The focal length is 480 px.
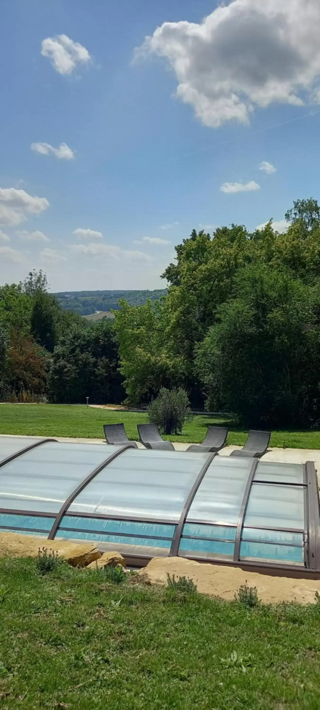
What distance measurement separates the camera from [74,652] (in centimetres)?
351

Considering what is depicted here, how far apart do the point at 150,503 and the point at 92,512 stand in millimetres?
835

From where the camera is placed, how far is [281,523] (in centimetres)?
631

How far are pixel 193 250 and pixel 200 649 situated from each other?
3208 cm

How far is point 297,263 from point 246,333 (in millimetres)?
9515

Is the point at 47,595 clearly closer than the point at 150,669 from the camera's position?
No

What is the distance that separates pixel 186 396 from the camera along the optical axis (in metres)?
17.9

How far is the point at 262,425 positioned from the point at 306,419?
197cm

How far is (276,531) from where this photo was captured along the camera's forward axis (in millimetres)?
6188

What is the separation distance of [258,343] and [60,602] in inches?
667

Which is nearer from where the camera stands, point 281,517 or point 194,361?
point 281,517

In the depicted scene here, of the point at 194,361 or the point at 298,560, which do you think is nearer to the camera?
the point at 298,560

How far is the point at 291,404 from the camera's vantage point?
20.2 meters

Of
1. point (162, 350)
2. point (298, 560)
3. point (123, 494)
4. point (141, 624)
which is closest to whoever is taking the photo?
point (141, 624)

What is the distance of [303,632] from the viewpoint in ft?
12.8

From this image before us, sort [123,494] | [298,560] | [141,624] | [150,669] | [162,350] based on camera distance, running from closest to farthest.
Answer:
[150,669] → [141,624] → [298,560] → [123,494] → [162,350]

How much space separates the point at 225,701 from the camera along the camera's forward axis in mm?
3006

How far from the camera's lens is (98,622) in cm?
396

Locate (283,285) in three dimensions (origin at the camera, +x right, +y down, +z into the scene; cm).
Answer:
(525, -296, 2058)

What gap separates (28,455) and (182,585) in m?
4.73

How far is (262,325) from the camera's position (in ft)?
65.9

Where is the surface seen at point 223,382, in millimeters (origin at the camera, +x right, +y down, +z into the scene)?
(2740, 1183, 20891)

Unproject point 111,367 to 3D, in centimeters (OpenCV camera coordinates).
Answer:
(-421, 112, 4197)
